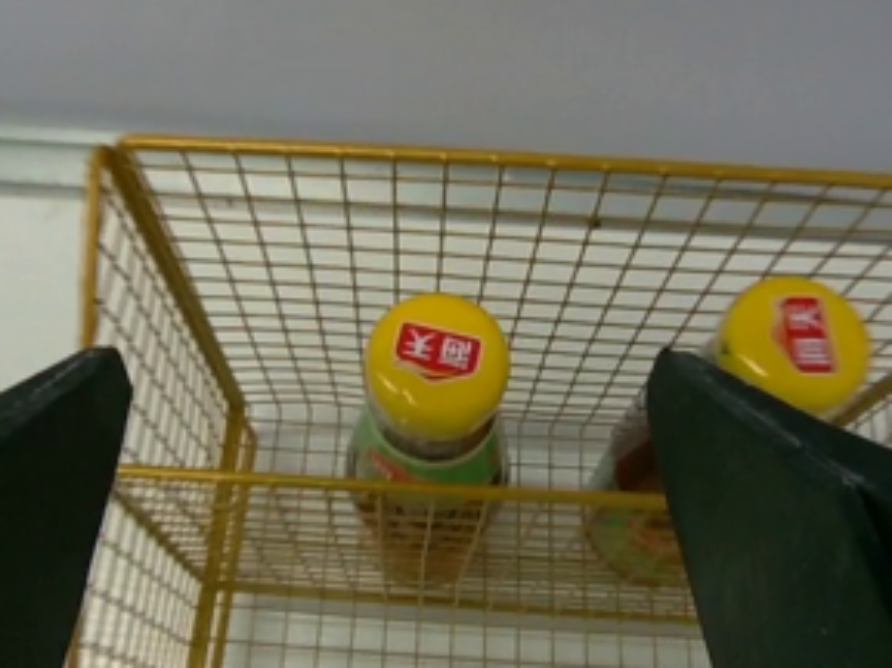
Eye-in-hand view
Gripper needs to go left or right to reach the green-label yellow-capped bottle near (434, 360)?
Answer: Right.
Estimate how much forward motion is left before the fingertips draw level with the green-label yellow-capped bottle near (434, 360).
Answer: 2.8 cm.
